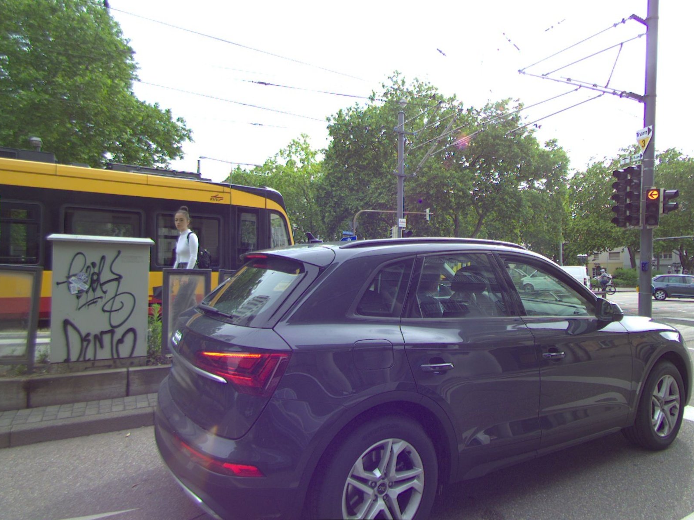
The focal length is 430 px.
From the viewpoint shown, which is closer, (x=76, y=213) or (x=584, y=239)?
(x=76, y=213)

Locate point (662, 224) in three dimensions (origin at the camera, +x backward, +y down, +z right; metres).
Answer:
(-59.69, -4.84, 45.20)

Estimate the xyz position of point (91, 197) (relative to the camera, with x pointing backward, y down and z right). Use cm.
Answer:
(-920, -126, -536)

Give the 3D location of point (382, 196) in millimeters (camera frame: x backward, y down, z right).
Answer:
(-41757, -5971, 3509)

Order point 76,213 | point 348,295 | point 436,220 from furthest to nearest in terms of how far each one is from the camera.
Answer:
point 436,220, point 76,213, point 348,295

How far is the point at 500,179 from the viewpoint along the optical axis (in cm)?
3607

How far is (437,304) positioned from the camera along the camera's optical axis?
3.65 m

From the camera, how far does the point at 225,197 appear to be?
10.5 meters

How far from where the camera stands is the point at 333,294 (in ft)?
7.20

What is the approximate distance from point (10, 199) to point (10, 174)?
48 cm

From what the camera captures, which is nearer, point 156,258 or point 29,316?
point 29,316

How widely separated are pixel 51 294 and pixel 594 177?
260 ft

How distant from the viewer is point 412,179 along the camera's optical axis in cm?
3764

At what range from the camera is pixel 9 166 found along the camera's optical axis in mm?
8592

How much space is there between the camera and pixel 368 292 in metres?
2.45

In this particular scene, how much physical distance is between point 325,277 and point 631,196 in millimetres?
9984

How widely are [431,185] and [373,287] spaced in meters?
34.6

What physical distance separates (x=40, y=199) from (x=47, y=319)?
6162mm

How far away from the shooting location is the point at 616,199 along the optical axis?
32.9 feet

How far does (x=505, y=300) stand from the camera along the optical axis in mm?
2826

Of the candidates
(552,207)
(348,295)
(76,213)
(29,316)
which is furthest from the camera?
(552,207)

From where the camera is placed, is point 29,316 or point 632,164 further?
point 632,164

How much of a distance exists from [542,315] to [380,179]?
41.9m
